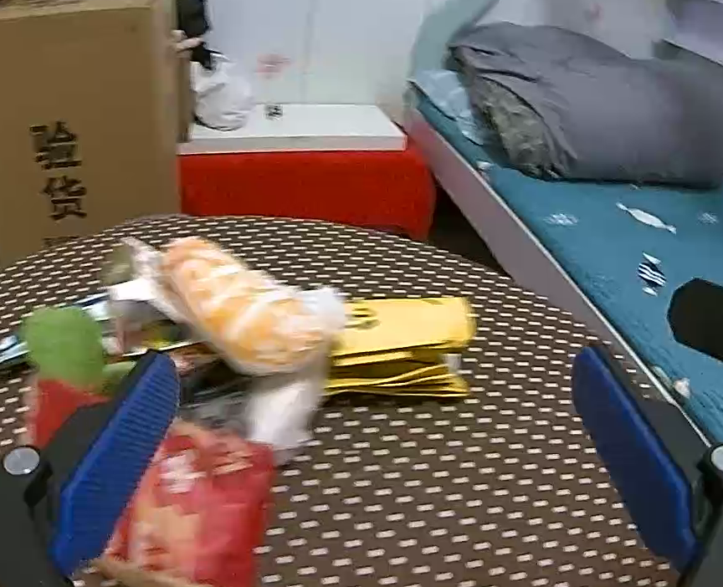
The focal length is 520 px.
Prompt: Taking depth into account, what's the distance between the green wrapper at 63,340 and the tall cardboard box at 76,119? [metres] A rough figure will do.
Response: 0.82 m

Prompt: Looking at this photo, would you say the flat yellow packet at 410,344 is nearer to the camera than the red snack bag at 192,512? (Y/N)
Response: N

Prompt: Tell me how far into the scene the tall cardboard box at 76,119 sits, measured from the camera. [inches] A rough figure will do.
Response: 34 in

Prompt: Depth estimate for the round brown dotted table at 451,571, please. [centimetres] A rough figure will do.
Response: 23 cm

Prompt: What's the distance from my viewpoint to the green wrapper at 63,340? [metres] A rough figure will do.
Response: 0.25 m

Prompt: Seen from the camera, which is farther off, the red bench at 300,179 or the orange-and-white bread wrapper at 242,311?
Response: the red bench

